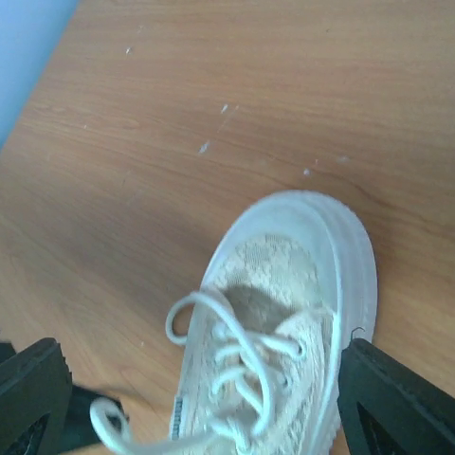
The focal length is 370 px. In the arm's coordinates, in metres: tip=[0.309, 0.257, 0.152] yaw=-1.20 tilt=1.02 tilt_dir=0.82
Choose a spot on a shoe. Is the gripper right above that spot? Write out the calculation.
Shoe: at (286, 291)
Where the gripper would land: (355, 379)
Gap right in the image ≈ -0.018 m
Gap up in the image ≈ 0.043 m
Image right, in the arm's axes = (cos(yaw), sin(yaw)) = (cos(-1.20), sin(-1.20)) = (0.362, -0.932)
Image up, in the arm's axes = (-sin(yaw), cos(yaw)) = (0.932, 0.362)
Move = gap right × image right + gap up × image up = -0.018 × (0.362, -0.932) + 0.043 × (0.932, 0.362) = (0.034, 0.032) m
New position = tip + move = (0.309, 0.257) + (0.034, 0.032) = (0.343, 0.289) m
Length of the move = √(0.034² + 0.032²) = 0.047 m
Lined up (within 0.02 m)? 0.047 ≥ 0.02, so no
